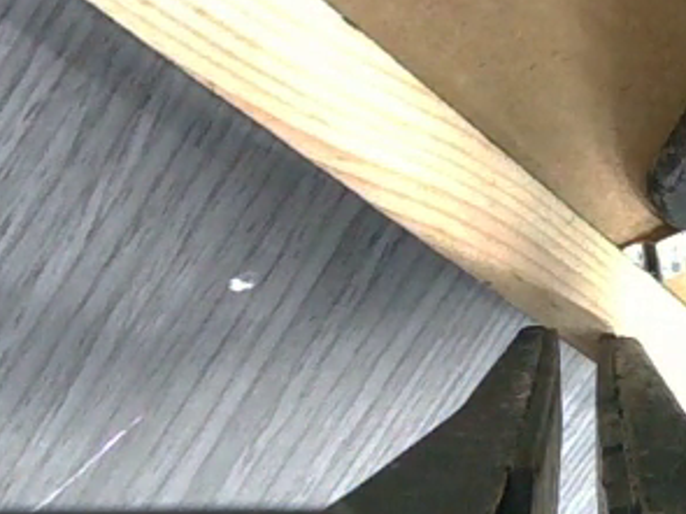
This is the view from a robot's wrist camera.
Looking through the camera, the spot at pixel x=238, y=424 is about 6.2 inches away.
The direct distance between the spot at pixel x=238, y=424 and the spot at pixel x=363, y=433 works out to 0.8 inches.
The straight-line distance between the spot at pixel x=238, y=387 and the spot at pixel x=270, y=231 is 1.0 inches.
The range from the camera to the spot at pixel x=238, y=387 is 6.1 inches.
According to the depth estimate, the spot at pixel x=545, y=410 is 4.7 inches from the camera.
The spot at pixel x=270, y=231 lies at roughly 5.7 inches from the camera.
